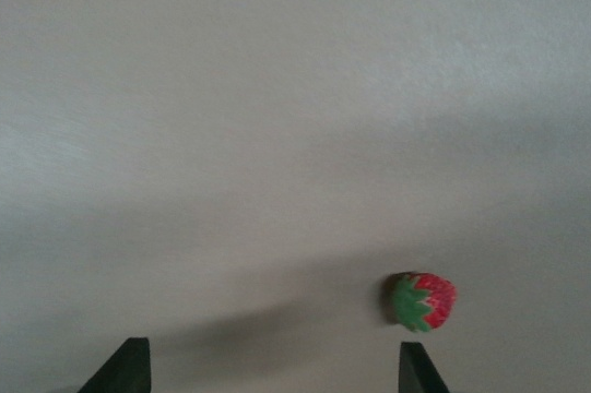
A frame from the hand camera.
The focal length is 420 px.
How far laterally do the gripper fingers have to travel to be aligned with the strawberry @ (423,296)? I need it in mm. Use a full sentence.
In the left-right direction, the strawberry @ (423,296) is displaced from the claw by 73 millimeters right.
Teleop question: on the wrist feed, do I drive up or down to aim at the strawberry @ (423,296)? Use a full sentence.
In this camera frame, the fingers aim at the strawberry @ (423,296) once they move up.
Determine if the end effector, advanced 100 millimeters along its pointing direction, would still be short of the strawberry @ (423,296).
no
